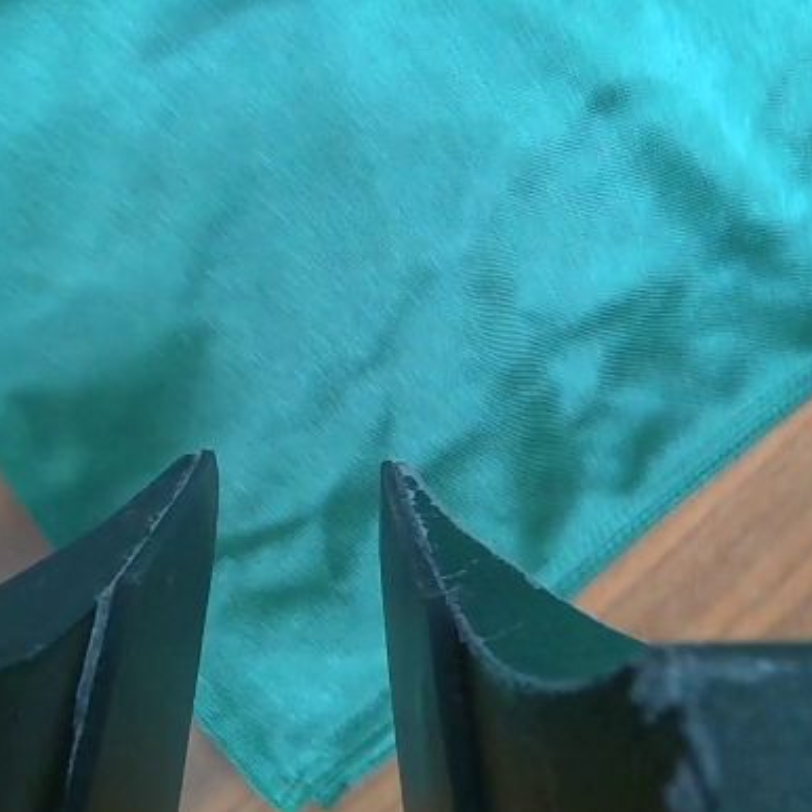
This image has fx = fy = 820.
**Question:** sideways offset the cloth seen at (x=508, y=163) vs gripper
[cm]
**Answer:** Right 5.1 cm

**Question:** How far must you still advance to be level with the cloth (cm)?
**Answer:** 9.2 cm

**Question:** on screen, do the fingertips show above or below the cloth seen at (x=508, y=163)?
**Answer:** Below

